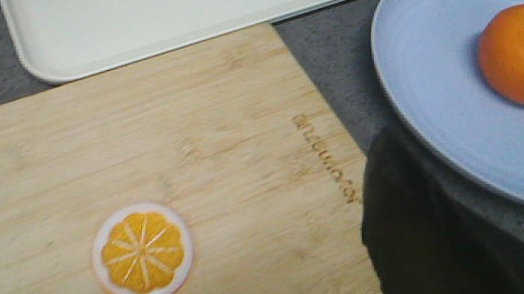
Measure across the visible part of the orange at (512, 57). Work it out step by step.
Actual size: about 6.5 cm
Edges: (512, 7), (512, 100)
Size in the image = 100 - 7 = 93 px
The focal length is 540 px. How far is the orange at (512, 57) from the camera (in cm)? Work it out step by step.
Depth = focal length * actual size / size in the image = 540 * 6.5 / 93 = 37.7 cm
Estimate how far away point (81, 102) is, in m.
0.37
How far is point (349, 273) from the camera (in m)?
0.31
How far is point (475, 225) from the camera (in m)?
0.08
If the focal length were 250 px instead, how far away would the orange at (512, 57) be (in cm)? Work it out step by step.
Depth = focal length * actual size / size in the image = 250 * 6.5 / 93 = 17.5 cm
